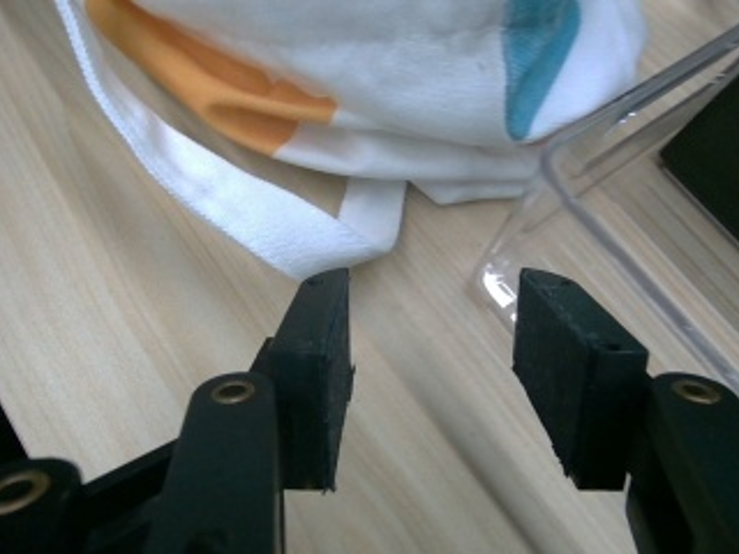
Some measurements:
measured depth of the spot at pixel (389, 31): 0.138 meters
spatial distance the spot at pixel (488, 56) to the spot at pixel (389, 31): 0.028 meters
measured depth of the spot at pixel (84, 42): 0.142 meters
